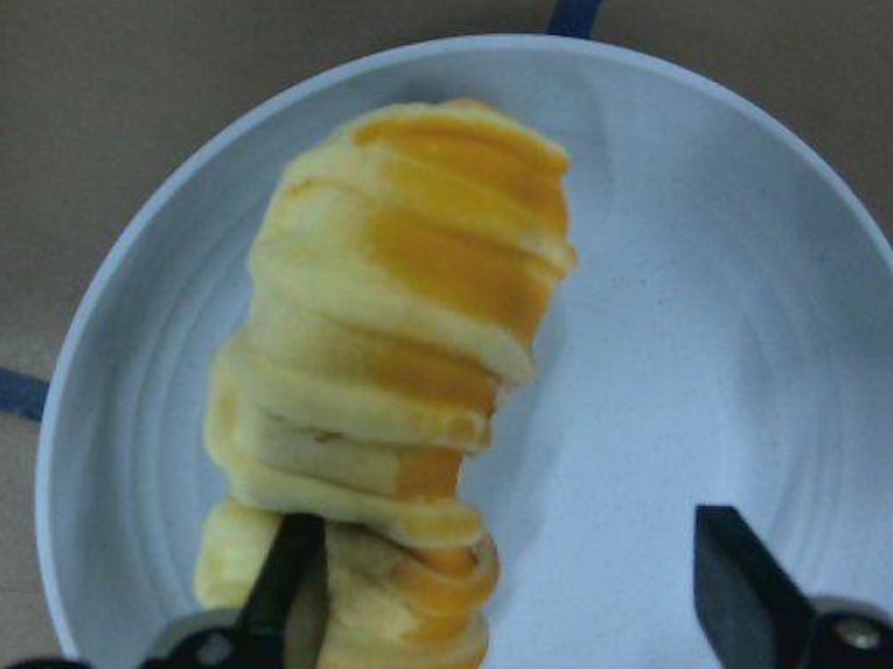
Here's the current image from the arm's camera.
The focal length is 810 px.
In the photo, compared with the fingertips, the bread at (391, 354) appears higher.
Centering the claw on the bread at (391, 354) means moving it 0.021 m left and 0.040 m up.
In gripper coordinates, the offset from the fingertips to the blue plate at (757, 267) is 0.063 m right, 0.049 m up and 0.042 m forward.
